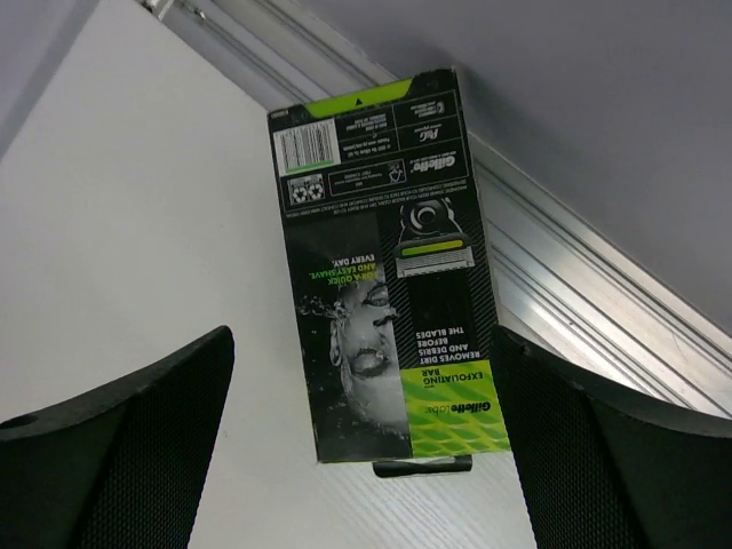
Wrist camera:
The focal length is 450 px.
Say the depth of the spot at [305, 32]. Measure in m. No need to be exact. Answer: About 0.28m
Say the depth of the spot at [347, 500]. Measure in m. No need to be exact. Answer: About 0.27m
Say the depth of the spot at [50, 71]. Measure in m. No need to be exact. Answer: About 0.33m
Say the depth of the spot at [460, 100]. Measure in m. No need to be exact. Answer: About 0.21m
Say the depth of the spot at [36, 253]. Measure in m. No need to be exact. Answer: About 0.33m
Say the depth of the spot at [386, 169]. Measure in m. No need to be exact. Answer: About 0.22m
